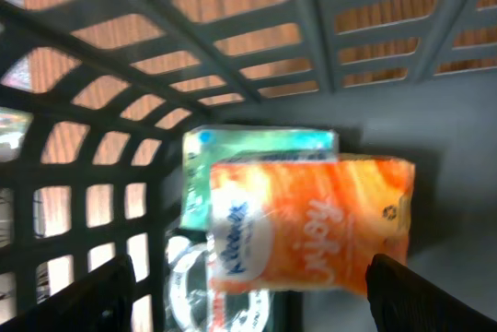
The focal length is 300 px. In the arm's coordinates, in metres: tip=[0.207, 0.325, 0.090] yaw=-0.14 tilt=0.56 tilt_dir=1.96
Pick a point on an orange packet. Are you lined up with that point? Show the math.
Orange packet: pixel (307, 217)
Going straight down, the gripper lands at: (258, 258)
Gap right in the picture ≈ 0.017 m
Gap up in the picture ≈ 0.016 m
Picture right, in the arm's axes = (cos(yaw), sin(yaw)) = (cos(-0.14), sin(-0.14)) = (0.990, -0.140)
Picture up, in the arm's axes = (-sin(yaw), cos(yaw)) = (0.140, 0.990)
Move = gap right * picture right + gap up * picture up = 0.017 * (0.990, -0.140) + 0.016 * (0.140, 0.990) = (0.019, 0.013) m
Goal = tip + move = (0.207, 0.325) + (0.019, 0.013) = (0.226, 0.338) m
Length of the move = sqrt(0.019^2 + 0.013^2) = 0.023 m
Lined up (within 0.02 m)? 0.023 >= 0.02, so no
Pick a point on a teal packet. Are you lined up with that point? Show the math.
Teal packet: pixel (213, 143)
Going straight down, the gripper lands at: (258, 258)
Gap right in the picture ≈ -0.030 m
Gap up in the picture ≈ 0.046 m
Picture right, in the arm's axes = (cos(yaw), sin(yaw)) = (cos(-0.14), sin(-0.14)) = (0.990, -0.140)
Picture up, in the arm's axes = (-sin(yaw), cos(yaw)) = (0.140, 0.990)
Move = gap right * picture right + gap up * picture up = -0.030 * (0.990, -0.140) + 0.046 * (0.140, 0.990) = (-0.023, 0.050) m
Goal = tip + move = (0.207, 0.325) + (-0.023, 0.050) = (0.184, 0.375) m
Length of the move = sqrt((-0.023)^2 + 0.050^2) = 0.055 m
Lined up (within 0.02 m)? 0.055 >= 0.02, so no
